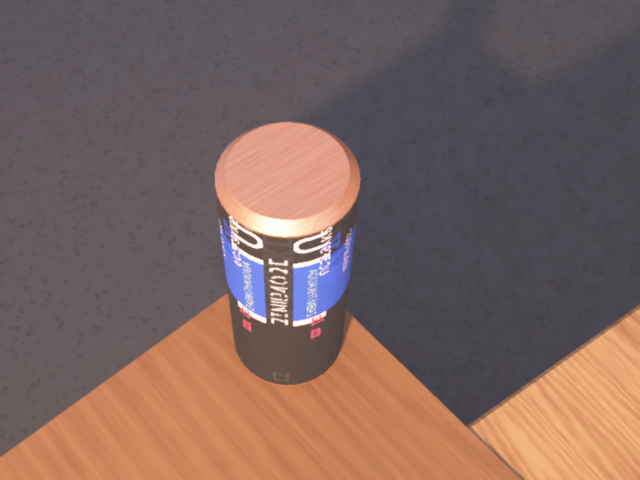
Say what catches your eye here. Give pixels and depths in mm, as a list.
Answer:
- can (287, 247): 295 mm

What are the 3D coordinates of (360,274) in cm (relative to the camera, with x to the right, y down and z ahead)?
(6.2, 5.3, 128.5)

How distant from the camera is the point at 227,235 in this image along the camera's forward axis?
31.0cm

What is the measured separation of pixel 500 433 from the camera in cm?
39.0

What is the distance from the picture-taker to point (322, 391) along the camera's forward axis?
0.40m

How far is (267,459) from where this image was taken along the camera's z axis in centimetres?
37.8

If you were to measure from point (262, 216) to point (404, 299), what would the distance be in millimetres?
989

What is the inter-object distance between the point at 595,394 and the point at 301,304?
16.5 centimetres

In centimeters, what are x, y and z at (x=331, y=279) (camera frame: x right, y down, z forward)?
(0.4, 1.5, 32.6)

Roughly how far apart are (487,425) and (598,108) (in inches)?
48.12

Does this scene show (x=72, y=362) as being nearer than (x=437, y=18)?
Yes

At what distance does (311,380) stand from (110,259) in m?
0.95

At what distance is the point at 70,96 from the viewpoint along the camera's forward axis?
1473 mm

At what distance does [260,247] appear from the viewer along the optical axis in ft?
0.98

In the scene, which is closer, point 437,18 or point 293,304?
point 293,304

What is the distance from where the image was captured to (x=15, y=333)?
1211 mm

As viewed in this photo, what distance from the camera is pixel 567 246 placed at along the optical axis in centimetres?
132.5

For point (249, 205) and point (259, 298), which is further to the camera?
point (259, 298)
